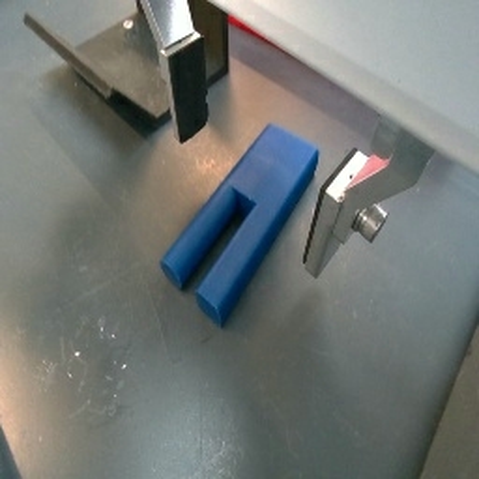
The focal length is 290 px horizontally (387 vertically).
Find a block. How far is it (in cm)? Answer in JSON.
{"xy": [272, 176], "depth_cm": 16.8}
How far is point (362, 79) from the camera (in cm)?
6.8
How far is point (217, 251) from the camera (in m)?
0.163
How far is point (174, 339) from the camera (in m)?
0.140
